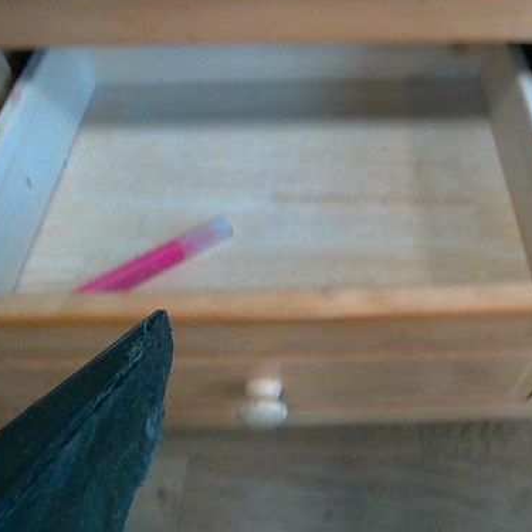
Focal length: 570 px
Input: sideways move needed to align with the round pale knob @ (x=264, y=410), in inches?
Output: 1.8 to the left
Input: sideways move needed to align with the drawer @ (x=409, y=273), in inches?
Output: 1.3 to the right
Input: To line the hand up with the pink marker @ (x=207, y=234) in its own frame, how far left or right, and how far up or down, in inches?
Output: 3.9 to the left / 5.5 down
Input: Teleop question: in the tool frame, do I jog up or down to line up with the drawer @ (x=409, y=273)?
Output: down
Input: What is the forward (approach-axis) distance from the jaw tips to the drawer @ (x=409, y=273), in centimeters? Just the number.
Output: 21.8
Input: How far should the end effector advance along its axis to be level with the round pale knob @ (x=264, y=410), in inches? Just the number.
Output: 4.2
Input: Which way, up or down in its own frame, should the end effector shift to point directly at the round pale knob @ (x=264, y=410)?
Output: down
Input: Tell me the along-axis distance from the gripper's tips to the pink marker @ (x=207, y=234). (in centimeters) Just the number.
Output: 23.7
